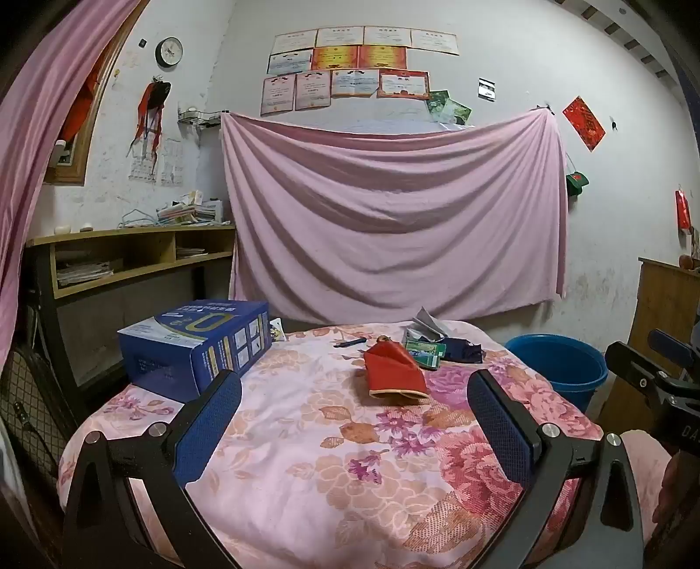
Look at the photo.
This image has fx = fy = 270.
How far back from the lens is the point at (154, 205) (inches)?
39.6 inches
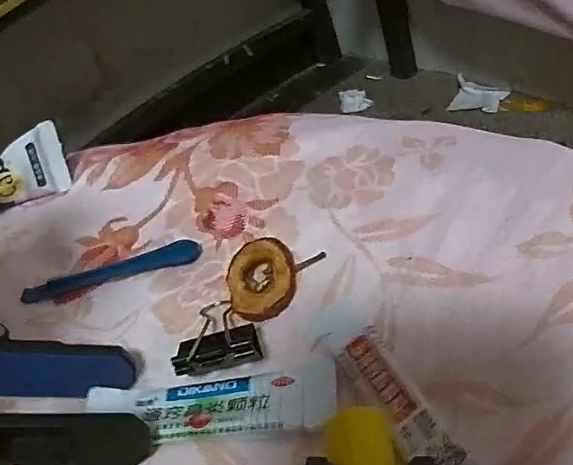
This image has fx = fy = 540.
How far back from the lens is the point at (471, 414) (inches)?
4.7 inches
